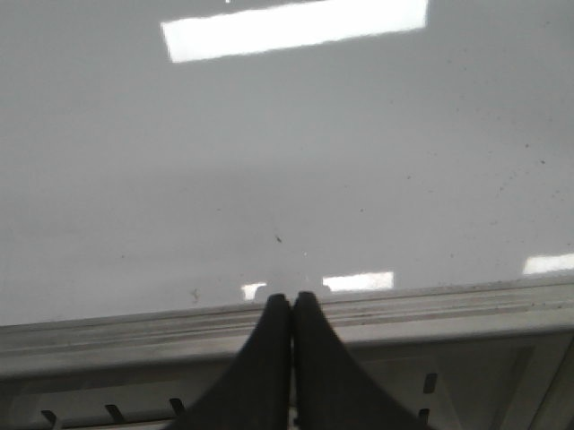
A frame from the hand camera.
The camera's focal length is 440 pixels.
The camera is separated from the point at (202,156) by 19 centimeters.
The z-distance from the camera to the point at (378,341) is 17 centimeters.
The camera is separated from the point at (37,176) by 19 centimeters.
The camera sees the point at (54,303) at a depth of 18 centimeters.
In camera coordinates, the point at (26,43) has a depth of 19 centimeters.
The distance of the point at (26,43) from the point at (115,103) is about 5 centimeters.
The estimated depth of the point at (115,103) from the camera is 19 centimeters.
The point at (386,141) appears at a camera distance of 18 centimeters.
